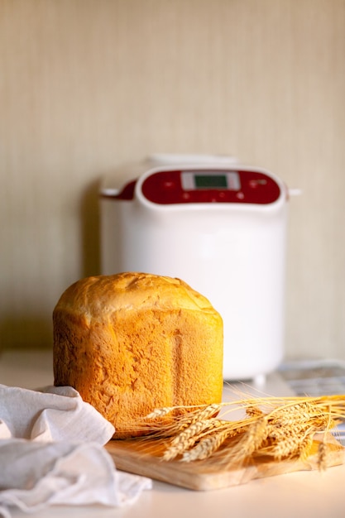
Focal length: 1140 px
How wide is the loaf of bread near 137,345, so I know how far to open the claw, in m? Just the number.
0.169
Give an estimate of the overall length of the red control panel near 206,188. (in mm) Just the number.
208
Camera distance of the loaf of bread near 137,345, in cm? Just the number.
116.5
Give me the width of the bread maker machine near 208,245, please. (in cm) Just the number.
25.2
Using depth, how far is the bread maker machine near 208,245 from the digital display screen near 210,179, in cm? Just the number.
8.2
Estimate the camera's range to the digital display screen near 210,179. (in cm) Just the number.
142.8
